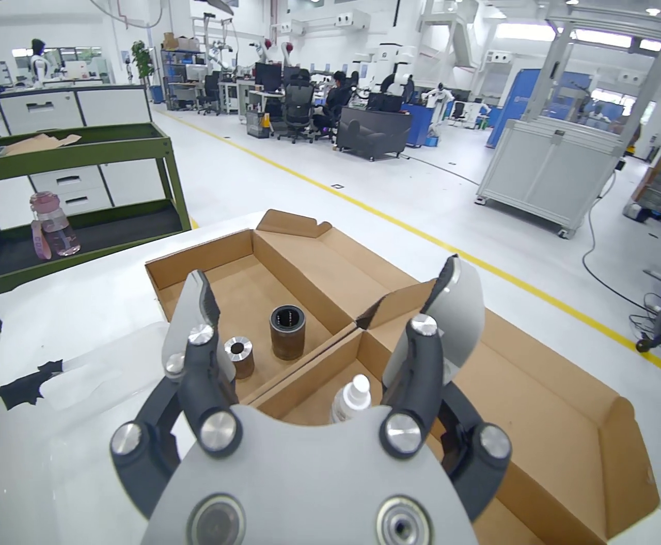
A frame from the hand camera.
Prompt: In the real world, how long is the dark cylinder near (287, 331) (cm)?
Response: 8.4

Prompt: camera to the small metal bushing near (238, 356) distance pls
(in cm)
Response: 32.6

Prompt: Not the length, the width: how wide is the dark cylinder near (287, 331) (cm)?
Response: 4.7

Prompt: How far is the divider near (304, 361) from where the picture was taken (cm)?
Response: 30.9

Prompt: Quick one: the dark cylinder near (287, 331) or the white bottle near (351, 397), which is farther out from the camera?
Response: dark cylinder

